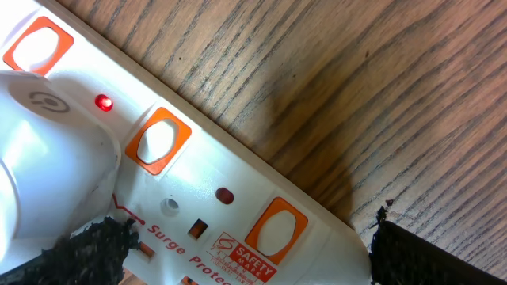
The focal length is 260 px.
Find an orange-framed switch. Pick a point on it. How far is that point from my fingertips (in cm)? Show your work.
Where the fingertips would meet: pixel (250, 235), depth ~ 9.5 cm
Orange-framed switch: pixel (43, 23), depth ~ 9.3 cm
Ahead = object depth - fingertip depth = 9.3 - 9.5 = -0.2 cm
Right of the fingertips ~ -7.6 cm
Down from the fingertips ~ -7.8 cm
Straight-line distance = sqrt(ahead**2 + right**2 + down**2) = sqrt((-0.2)**2 + (-7.6)**2 + (-7.8)**2) = 10.9 cm
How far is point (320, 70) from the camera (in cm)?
10.5
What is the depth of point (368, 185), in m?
0.11
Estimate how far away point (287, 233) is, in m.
0.10
